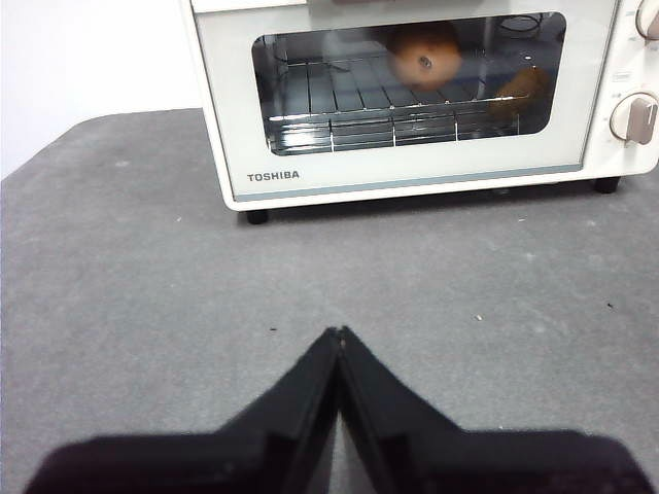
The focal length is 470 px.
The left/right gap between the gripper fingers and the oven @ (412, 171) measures 6.0 cm right.
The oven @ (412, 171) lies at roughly 38.3 cm from the camera.
